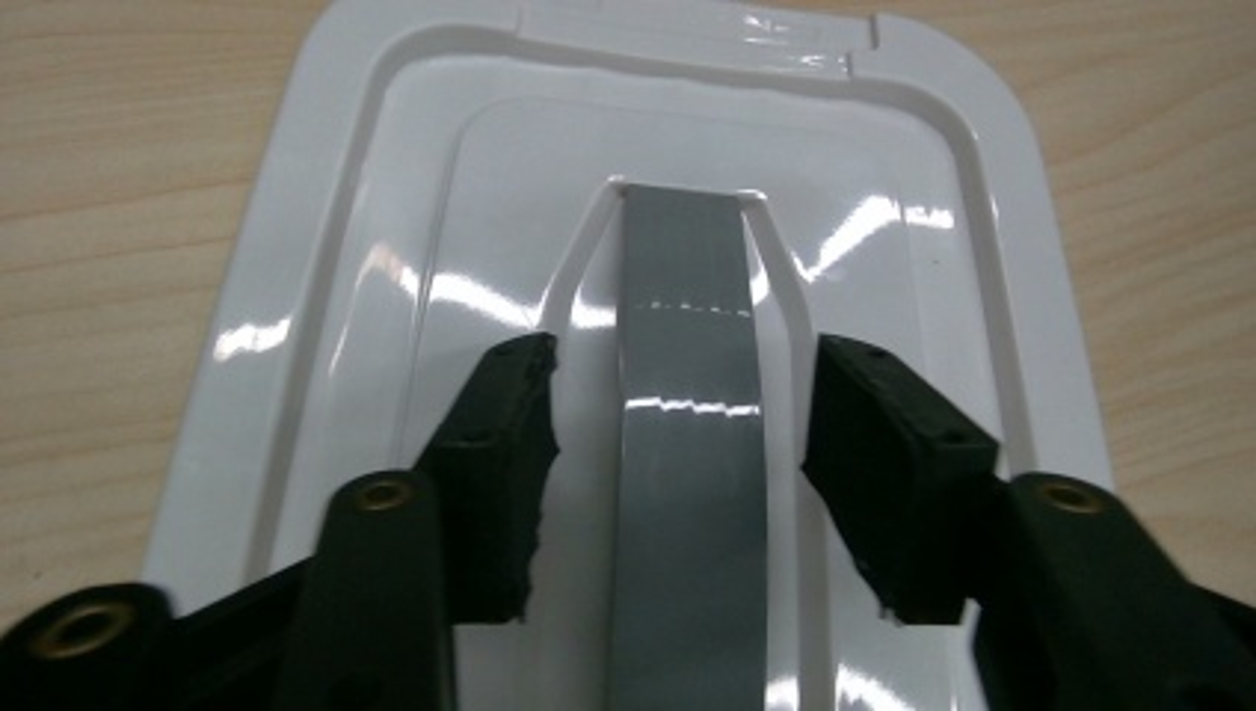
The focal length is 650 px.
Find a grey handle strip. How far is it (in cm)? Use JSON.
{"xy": [688, 297], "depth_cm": 12.5}
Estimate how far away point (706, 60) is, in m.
0.152
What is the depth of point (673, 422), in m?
0.113
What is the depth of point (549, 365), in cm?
9.7
